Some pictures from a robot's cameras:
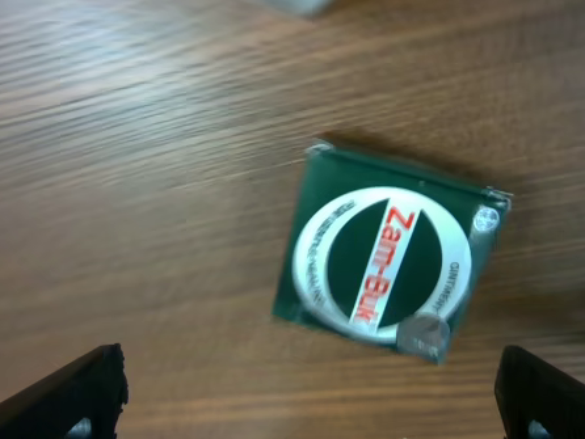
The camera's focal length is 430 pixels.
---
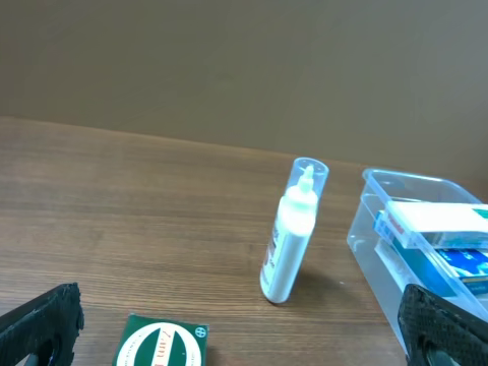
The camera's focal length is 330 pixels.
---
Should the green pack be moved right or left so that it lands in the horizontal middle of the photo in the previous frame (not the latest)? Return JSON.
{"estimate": "left"}
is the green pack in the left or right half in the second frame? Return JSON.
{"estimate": "left"}
